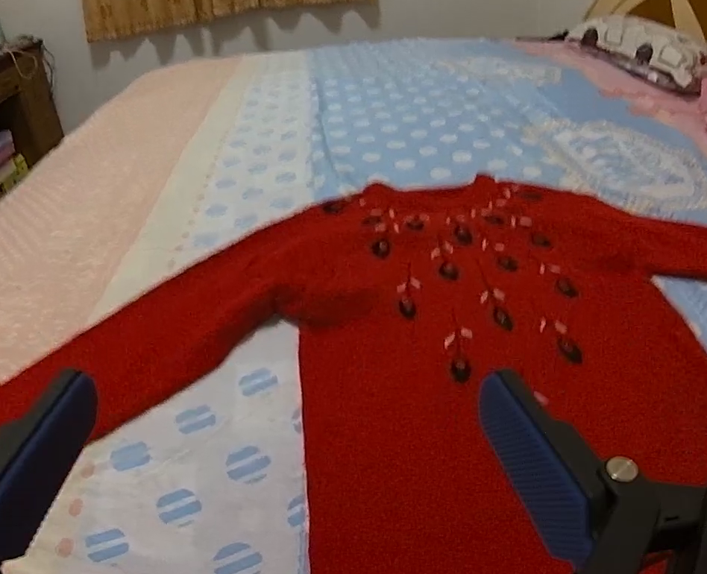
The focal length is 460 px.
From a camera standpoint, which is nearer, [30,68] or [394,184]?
[394,184]

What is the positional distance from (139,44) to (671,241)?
2.074 meters

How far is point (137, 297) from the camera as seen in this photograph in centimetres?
35.2

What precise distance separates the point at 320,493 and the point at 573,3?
1954mm

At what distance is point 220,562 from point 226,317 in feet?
0.588

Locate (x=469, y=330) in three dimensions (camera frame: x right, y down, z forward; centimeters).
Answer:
(8.3, 3.2, 32.0)

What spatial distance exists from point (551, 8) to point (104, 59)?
2046 millimetres

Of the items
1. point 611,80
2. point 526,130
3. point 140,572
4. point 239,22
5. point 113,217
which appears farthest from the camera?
point 239,22

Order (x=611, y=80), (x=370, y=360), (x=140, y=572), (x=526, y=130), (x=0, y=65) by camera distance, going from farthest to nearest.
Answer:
(x=0, y=65)
(x=611, y=80)
(x=526, y=130)
(x=370, y=360)
(x=140, y=572)

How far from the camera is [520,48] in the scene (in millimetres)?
1141

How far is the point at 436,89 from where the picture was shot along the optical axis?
79.0 cm

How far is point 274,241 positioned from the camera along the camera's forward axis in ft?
1.361

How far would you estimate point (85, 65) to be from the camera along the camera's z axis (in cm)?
166.6

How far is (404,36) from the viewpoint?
1.796m

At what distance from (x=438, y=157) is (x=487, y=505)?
44.3cm

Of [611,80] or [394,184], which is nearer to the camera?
[394,184]

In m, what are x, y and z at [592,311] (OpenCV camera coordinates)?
(0.186, 0.023, 0.320)

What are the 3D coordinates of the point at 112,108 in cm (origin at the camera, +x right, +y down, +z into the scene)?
(-52.2, -38.9, 84.6)

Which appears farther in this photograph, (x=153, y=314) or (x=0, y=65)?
(x=0, y=65)

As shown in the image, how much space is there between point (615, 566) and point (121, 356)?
0.327 m

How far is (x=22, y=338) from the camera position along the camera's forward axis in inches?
12.14

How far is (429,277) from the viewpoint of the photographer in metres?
0.369

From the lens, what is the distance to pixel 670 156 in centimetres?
55.7
